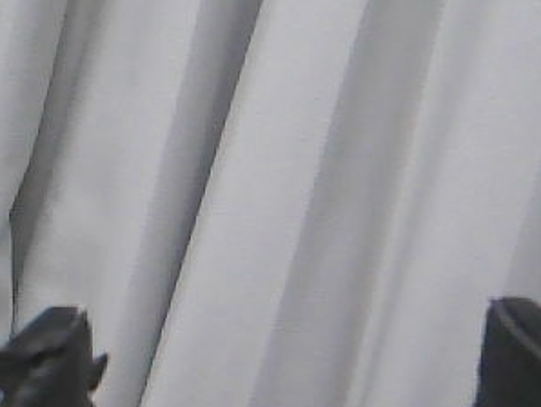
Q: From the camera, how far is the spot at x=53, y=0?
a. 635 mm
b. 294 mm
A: a. 635 mm
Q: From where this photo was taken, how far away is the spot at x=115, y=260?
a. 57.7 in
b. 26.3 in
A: b. 26.3 in
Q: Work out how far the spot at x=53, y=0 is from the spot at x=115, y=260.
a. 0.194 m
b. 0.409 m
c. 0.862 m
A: a. 0.194 m
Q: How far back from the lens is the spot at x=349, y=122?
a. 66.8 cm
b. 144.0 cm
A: a. 66.8 cm
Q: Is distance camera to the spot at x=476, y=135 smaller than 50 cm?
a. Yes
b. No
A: b. No
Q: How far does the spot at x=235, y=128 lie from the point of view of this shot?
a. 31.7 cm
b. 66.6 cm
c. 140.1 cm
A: b. 66.6 cm
